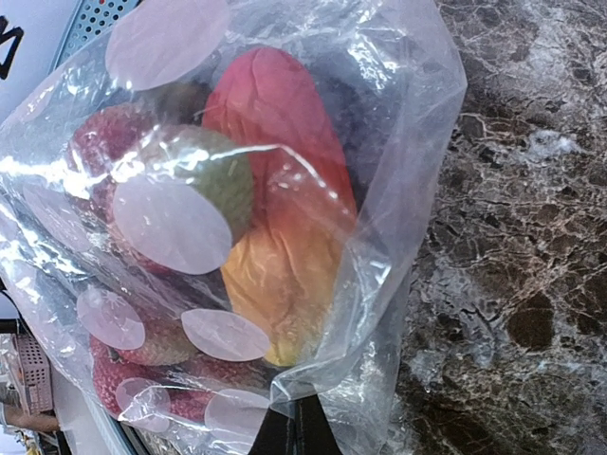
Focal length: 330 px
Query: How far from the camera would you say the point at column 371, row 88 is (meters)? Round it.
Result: 0.11m
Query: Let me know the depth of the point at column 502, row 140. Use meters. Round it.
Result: 0.09m
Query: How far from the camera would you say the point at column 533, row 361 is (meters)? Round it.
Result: 0.07m
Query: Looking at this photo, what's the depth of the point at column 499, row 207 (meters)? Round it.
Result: 0.09m
